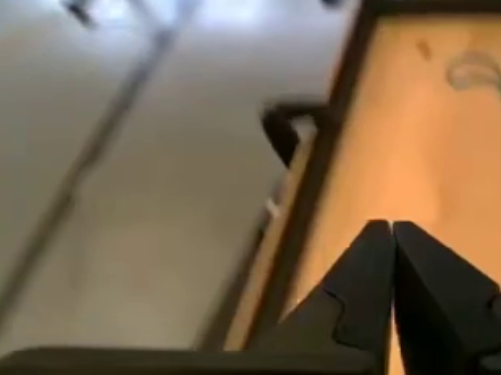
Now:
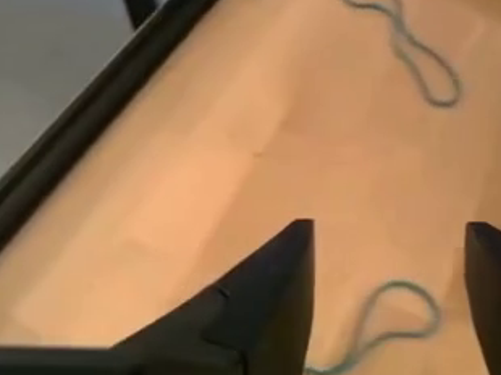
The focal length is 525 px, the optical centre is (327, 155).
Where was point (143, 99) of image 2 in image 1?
[319, 224]
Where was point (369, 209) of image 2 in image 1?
out of view
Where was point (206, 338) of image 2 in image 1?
on the gripper
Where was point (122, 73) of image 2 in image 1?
[297, 208]
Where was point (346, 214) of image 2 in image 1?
out of view
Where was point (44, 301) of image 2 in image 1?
out of view
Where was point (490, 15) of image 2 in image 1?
out of view
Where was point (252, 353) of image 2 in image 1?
on the gripper
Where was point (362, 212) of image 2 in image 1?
out of view
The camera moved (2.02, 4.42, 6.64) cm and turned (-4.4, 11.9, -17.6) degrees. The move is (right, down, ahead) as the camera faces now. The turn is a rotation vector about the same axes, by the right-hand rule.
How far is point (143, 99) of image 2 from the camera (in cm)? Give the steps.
Match in image 1: (319, 224)
Lens distortion: small
Corrected for the turn = (319, 224) rotated by (4.4, -11.9, 17.6) degrees = (195, 163)
Parallax in y = 163 - 99 = 64 px
Pixels from centre = 163 - 155 = 8 px
Depth = (focal length * move down - pixels from centre * move ahead) / parallax = (525 * 4.42 - 8 * 6.64) / 64 = (2320.5 - 53.12) / 64 = 2267.38 / 64 = 35.4 cm
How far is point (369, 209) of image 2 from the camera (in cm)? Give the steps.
Match in image 1: out of view, so can't triangulate
Estimated depth ≈ 32.9 cm
